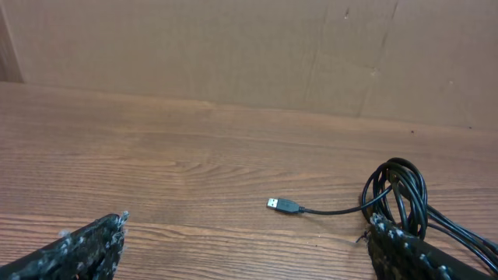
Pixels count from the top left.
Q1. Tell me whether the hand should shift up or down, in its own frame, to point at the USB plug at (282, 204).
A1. Down

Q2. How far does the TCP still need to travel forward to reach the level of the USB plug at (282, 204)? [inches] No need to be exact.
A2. 7 inches

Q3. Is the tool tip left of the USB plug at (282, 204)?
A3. Yes

